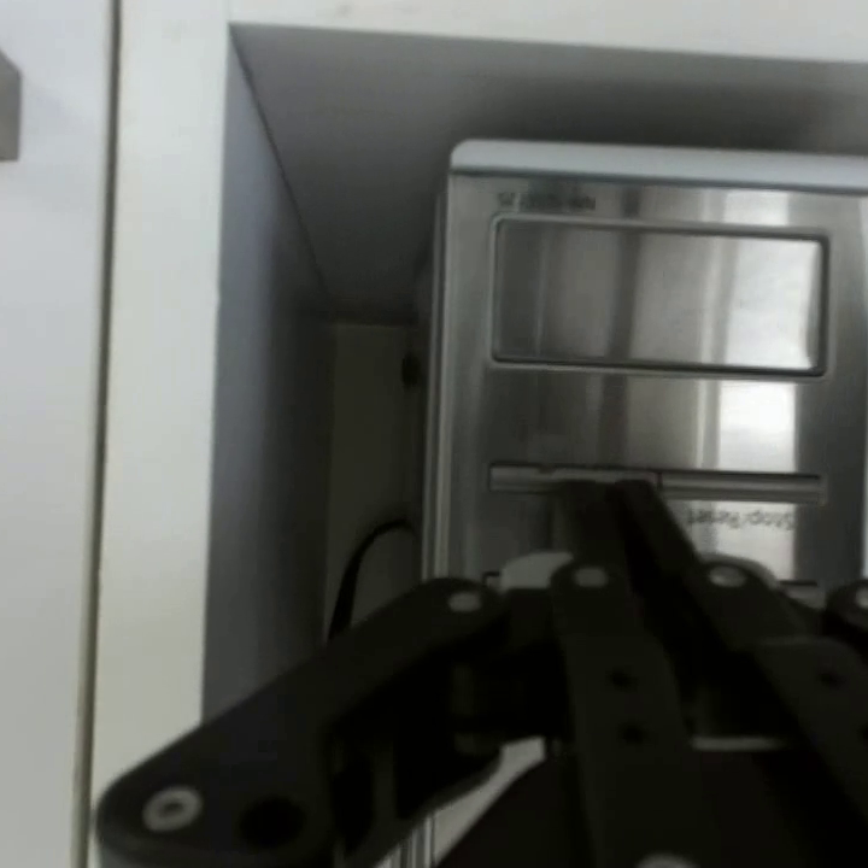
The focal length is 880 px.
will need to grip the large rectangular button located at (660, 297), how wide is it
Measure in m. The width across the large rectangular button located at (660, 297) works out to 0.027 m.
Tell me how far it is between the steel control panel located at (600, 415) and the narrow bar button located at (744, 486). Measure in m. In the real scene, the steel control panel located at (600, 415) and the narrow bar button located at (744, 486) are separated by 0.032 m, point to point.
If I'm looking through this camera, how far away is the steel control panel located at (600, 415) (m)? From the viewpoint of this photo, the steel control panel located at (600, 415) is 0.175 m away.
